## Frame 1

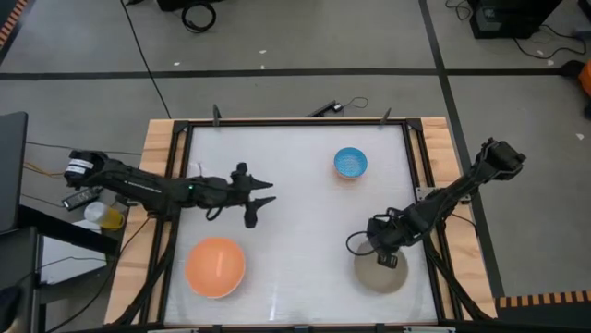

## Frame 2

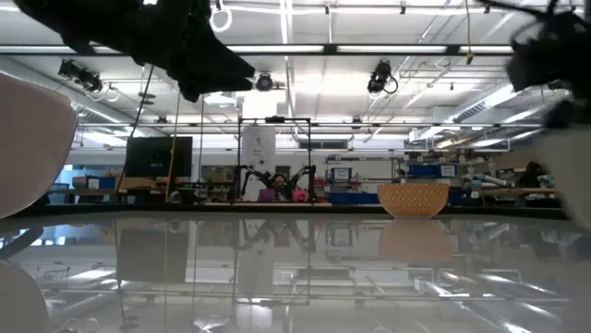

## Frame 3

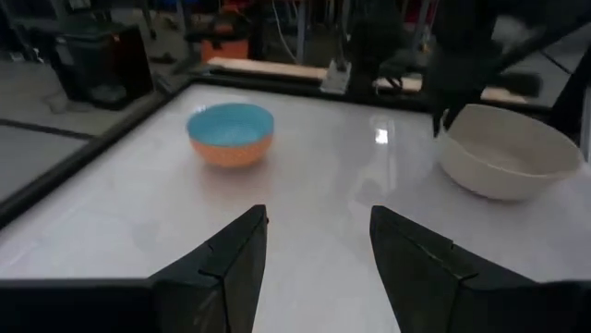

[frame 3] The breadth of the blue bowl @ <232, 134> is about 12 cm.
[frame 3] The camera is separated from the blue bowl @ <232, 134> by 47 cm.
